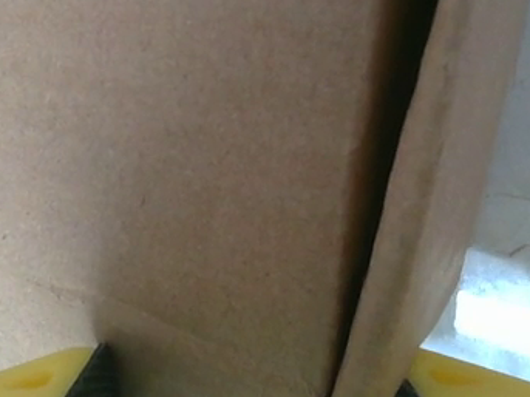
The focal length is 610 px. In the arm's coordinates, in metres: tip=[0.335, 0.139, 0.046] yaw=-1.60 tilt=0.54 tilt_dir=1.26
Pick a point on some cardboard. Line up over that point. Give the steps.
Cardboard: pixel (88, 34)
Where the gripper would land: (240, 377)
Error right in the picture ≈ -0.015 m
Error up in the picture ≈ 0.053 m
Picture right, in the arm's axes = (cos(yaw), sin(yaw)) = (cos(-1.60), sin(-1.60)) = (-0.029, -1.000)
Picture up, in the arm's axes = (-sin(yaw), cos(yaw)) = (1.000, -0.029)
Move = error right * picture right + error up * picture up = -0.015 * (-0.029, -1.000) + 0.053 * (1.000, -0.029) = (0.053, 0.013) m
New position = tip + move = (0.335, 0.139) + (0.053, 0.013) = (0.388, 0.152) m
Distance to move = sqrt(0.053^2 + 0.013^2) = 0.055 m
Lined up before moving (within 0.02 m)? 0.055 >= 0.02, so no
